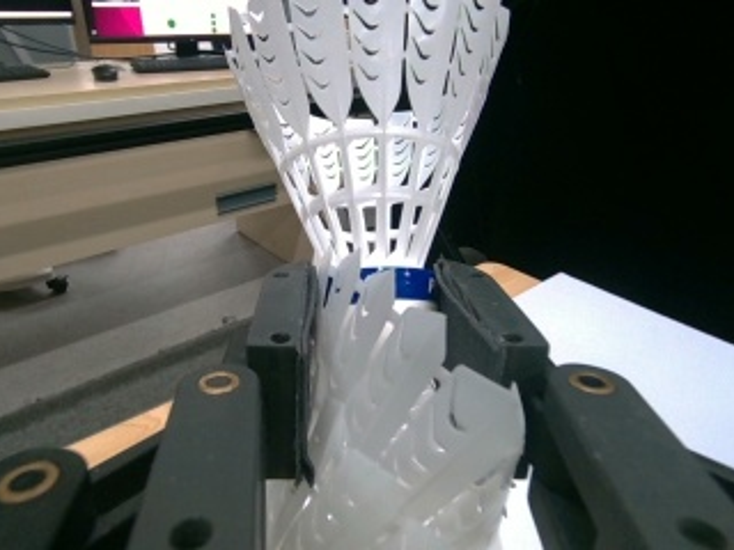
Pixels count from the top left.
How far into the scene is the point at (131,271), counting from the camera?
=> 1.80 m
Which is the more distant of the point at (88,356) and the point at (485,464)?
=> The point at (88,356)
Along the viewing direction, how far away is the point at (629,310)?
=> 0.59 m
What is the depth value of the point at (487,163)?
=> 1.53 m
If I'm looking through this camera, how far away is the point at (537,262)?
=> 1.49 m
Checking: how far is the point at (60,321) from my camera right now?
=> 1.49 m
